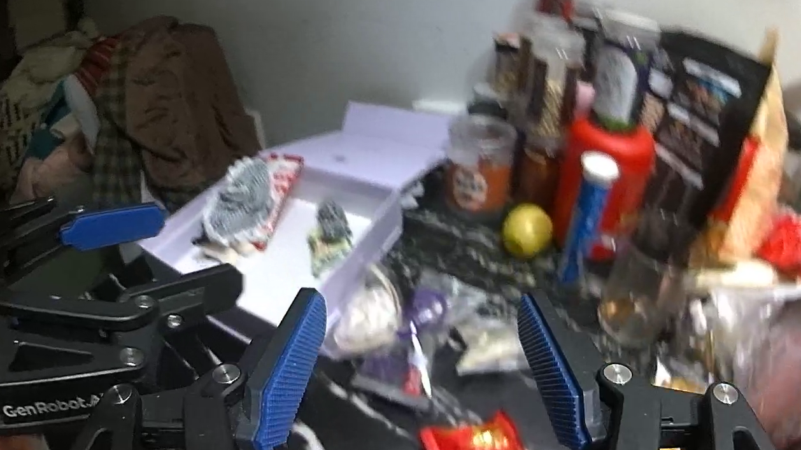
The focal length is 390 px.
Prompt: A robot reported the lemon as the less distant object compared with the red wrapper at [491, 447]. Was that report accurate?
Response: No.

Prompt: If they were exactly equal in size, which would fill more of the frame: the red wrapper or the lemon?
Response: The red wrapper.

